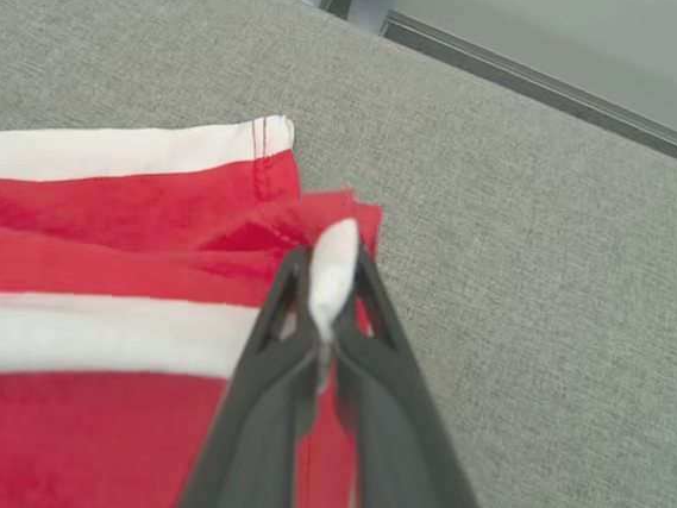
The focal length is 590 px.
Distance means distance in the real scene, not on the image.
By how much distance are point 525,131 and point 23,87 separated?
232mm

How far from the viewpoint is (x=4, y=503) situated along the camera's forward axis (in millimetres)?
189

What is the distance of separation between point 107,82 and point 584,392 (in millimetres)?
243

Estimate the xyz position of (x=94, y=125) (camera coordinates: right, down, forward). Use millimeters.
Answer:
(-106, -56, 245)

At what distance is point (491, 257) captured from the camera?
0.850ft

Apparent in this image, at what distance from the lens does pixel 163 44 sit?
0.27 metres

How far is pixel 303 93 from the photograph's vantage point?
0.27 meters

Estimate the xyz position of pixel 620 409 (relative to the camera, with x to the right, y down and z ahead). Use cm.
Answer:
(11.4, 6.3, 24.8)

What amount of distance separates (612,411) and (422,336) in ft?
0.27

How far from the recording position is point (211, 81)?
263 mm

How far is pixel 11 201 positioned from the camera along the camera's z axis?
216 mm

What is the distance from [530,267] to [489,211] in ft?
0.10

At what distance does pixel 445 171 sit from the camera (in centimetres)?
27.0

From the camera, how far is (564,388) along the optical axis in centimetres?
24.6

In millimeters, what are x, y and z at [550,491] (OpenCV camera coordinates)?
(80, 90, 233)

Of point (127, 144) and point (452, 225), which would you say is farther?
point (452, 225)

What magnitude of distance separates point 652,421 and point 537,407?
0.163 feet

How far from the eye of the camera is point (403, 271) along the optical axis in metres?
0.25

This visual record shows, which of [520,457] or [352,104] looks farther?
[352,104]
